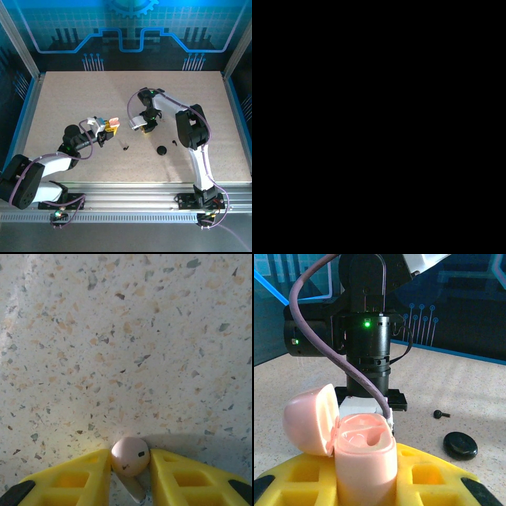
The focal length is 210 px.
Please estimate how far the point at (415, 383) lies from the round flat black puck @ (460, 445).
I'd say 21.7 cm.

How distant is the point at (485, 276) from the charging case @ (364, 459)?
roughly 71.0 cm

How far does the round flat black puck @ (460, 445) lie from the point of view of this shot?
31.5 cm, roughly.

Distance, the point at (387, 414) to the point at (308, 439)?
About 12.5 cm, straight-line.

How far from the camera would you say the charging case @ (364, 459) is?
Roughly 5.6 cm.

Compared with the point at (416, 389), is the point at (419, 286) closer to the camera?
No.

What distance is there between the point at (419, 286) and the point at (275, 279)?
I get 45.5 cm.

